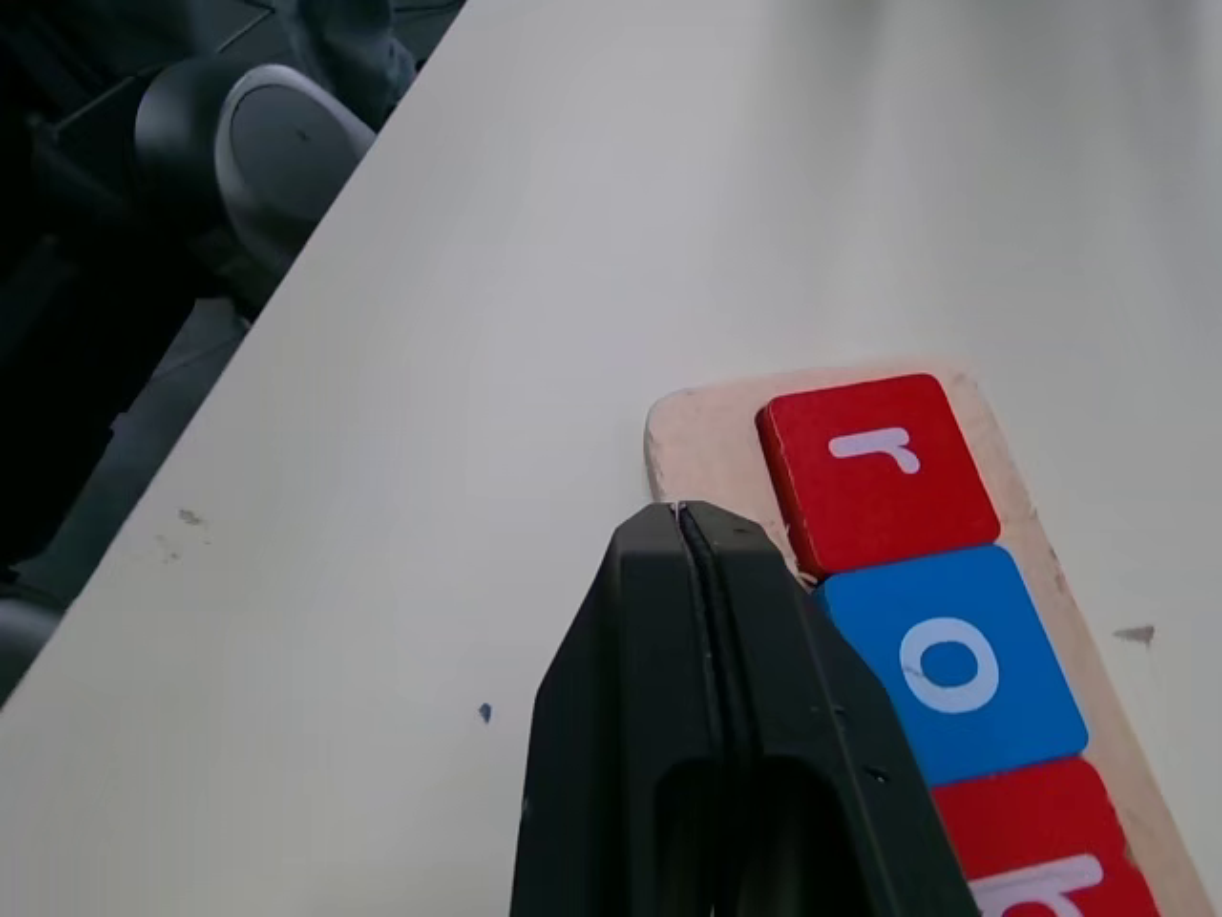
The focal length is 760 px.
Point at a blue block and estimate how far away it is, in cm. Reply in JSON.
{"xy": [944, 625], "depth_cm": 11.3}
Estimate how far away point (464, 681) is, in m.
0.13
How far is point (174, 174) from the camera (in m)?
0.28
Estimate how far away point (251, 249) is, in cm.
30.5
